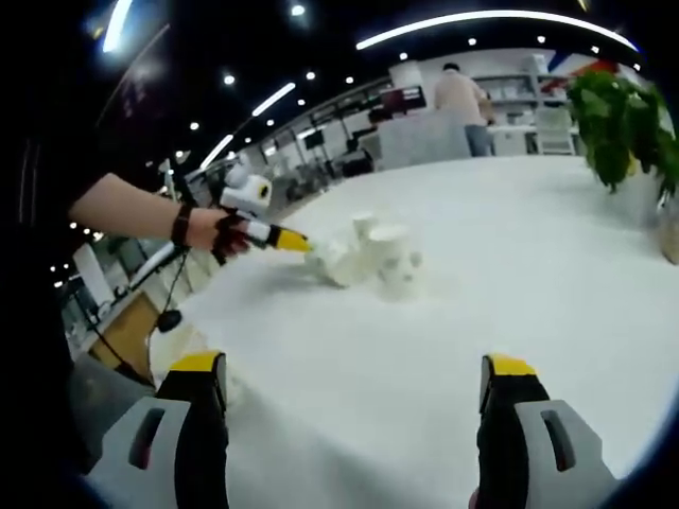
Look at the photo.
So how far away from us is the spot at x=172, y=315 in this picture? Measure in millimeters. 422 mm
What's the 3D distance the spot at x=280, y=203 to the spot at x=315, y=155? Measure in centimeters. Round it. 142 cm
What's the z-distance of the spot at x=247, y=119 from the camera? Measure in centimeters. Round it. 424 cm
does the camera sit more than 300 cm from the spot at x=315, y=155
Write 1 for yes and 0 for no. 1
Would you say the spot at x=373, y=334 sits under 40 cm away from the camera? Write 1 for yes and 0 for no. 1
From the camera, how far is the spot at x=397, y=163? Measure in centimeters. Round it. 106 cm
